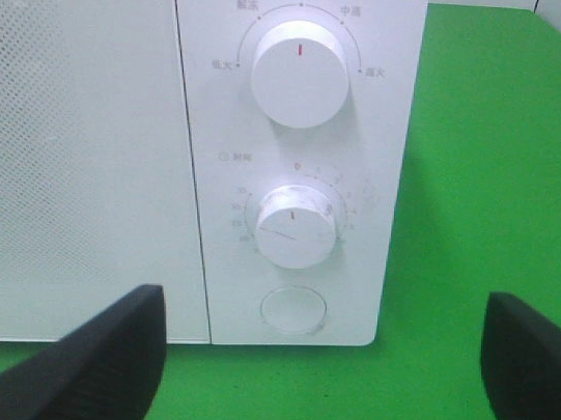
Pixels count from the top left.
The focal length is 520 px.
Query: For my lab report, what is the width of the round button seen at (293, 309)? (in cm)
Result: Somewhere near 3.5 centimeters.
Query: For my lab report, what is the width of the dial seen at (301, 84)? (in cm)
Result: Somewhere near 3.5 centimeters.
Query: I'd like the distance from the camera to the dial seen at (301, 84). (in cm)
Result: Estimated at 19.2 centimeters.
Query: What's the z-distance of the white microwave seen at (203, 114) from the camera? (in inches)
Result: Its depth is about 8.5 inches.
